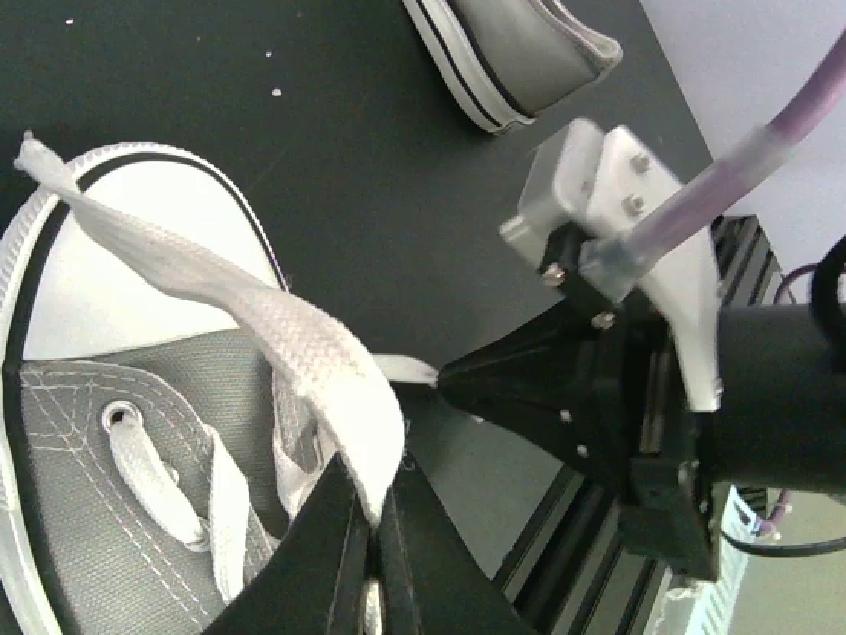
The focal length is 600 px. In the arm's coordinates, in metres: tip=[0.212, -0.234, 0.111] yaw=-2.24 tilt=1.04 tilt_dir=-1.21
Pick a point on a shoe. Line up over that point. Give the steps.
Shoe: pixel (508, 46)
Going straight down, the gripper lands at: (212, 489)
Gap right in the picture ≈ 0.138 m
Gap up in the picture ≈ 0.214 m
Picture right, in the arm's axes = (cos(yaw), sin(yaw)) = (cos(-2.24), sin(-2.24)) = (-0.620, -0.784)
Picture up, in the arm's axes = (-sin(yaw), cos(yaw)) = (0.784, -0.620)
Move = gap right × picture right + gap up × picture up = 0.138 × (-0.620, -0.784) + 0.214 × (0.784, -0.620) = (0.082, -0.241) m
Goal = tip + move = (0.212, -0.234) + (0.082, -0.241) = (0.294, -0.475) m
Distance to move = √(0.082² + (-0.241)²) = 0.255 m
Already lined up (within 0.02 m)? 0.255 ≥ 0.02, so no
